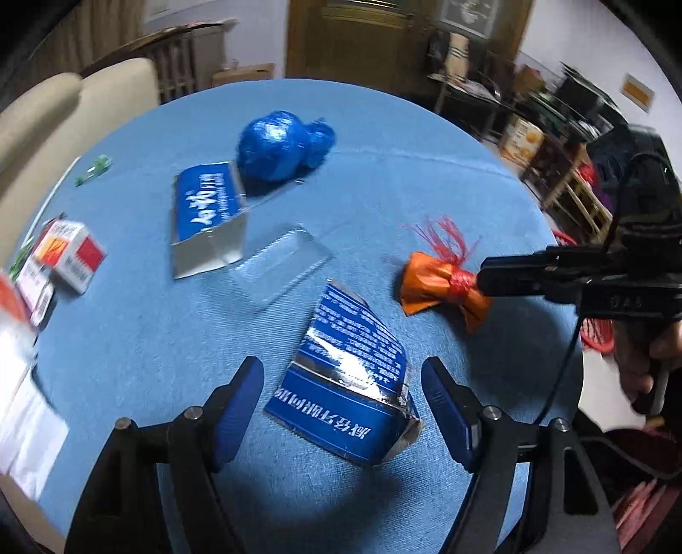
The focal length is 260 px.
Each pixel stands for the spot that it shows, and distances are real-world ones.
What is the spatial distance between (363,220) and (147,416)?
0.22 metres

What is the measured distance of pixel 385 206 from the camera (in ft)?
0.74

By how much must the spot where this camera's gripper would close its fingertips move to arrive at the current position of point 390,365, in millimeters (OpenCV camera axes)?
(26, 3, 1)

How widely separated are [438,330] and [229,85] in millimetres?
669

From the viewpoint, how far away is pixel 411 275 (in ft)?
0.53

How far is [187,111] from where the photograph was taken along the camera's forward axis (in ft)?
1.13

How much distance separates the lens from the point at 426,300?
16.9cm

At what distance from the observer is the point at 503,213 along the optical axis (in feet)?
0.83

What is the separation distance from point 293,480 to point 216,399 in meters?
0.07

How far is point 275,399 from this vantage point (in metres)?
0.13

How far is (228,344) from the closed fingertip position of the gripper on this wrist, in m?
0.07

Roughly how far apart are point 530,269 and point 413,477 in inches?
5.34

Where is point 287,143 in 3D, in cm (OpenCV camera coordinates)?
(-4.3, -12.4, 18.9)

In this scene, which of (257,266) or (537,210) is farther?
(537,210)

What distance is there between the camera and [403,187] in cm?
24.6

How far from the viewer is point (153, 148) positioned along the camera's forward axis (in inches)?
10.53

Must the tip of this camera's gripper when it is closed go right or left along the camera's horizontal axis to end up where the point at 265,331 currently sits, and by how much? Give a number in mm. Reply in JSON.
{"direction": "left", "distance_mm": 46}

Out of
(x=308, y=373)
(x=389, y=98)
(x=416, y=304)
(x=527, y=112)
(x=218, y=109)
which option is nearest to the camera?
(x=308, y=373)

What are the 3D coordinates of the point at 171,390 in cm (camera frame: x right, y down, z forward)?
(-10.2, 5.9, 12.7)

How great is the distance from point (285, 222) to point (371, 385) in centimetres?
14.2

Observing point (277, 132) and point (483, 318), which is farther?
point (277, 132)

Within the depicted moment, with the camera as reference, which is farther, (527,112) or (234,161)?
(527,112)

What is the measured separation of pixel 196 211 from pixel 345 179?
0.15 m

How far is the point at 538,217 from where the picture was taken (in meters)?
0.27

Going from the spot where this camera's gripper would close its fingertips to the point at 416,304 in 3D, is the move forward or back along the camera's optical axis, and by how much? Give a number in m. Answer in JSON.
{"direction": "forward", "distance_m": 0.040}

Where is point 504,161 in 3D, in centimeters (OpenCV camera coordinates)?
(140.6, -112.6, 171.4)

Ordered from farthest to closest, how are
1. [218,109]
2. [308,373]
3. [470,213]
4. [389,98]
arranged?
1. [389,98]
2. [218,109]
3. [470,213]
4. [308,373]
